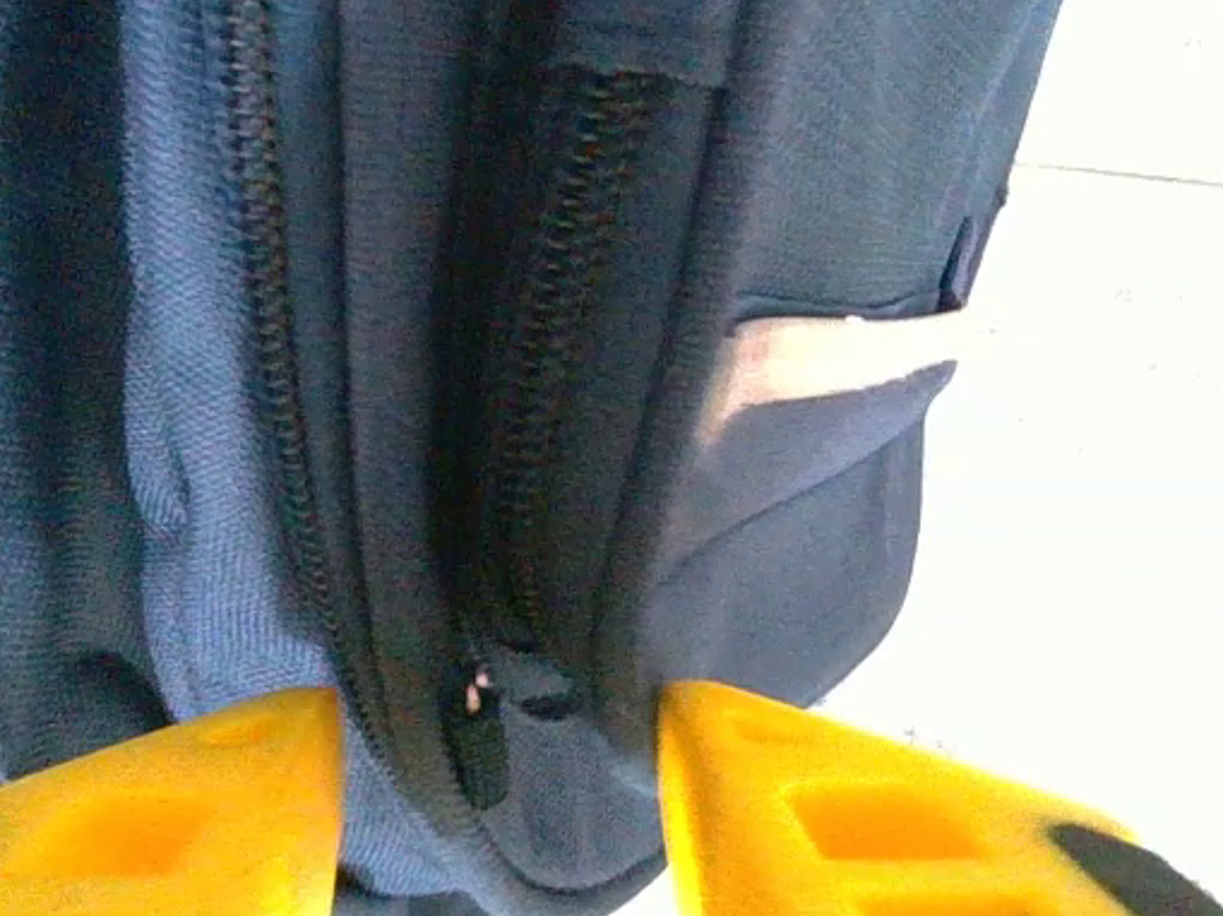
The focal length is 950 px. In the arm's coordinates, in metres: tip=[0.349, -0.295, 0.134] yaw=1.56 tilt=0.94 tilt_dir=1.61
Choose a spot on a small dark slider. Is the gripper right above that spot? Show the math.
Small dark slider: at (476, 729)
Going straight down, the gripper lands at: (495, 736)
Error right in the image ≈ -0.002 m
Error up in the image ≈ 0.001 m
Image right, in the arm's axes = (cos(yaw), sin(yaw)) = (cos(1.56), sin(1.56)) = (0.011, 1.000)
Image up, in the arm's axes = (-sin(yaw), cos(yaw)) = (-1.000, 0.011)
Move = error right × image right + error up × image up = -0.002 × (0.011, 1.000) + 0.001 × (-1.000, 0.011) = (-0.001, -0.002) m
New position = tip + move = (0.349, -0.295) + (-0.001, -0.002) = (0.348, -0.297) m
Length of the move = √((-0.001)² + (-0.002)²) = 0.002 m
Lined up (within 0.02 m)? 0.002 < 0.02, so yes
